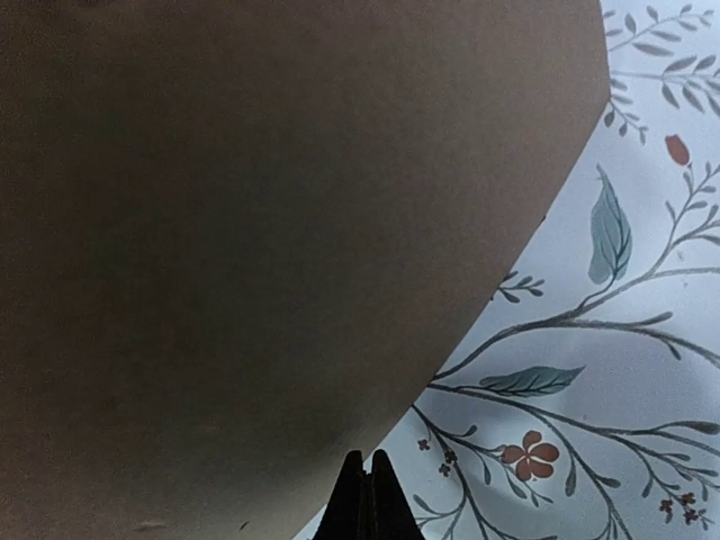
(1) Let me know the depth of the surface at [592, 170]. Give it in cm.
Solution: 9.2
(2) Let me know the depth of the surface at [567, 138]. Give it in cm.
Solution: 8.2
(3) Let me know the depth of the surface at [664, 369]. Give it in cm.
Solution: 7.3
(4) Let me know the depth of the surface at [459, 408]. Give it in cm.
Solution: 10.6
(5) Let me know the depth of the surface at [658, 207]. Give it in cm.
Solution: 7.9
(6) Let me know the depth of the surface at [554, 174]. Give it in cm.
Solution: 8.8
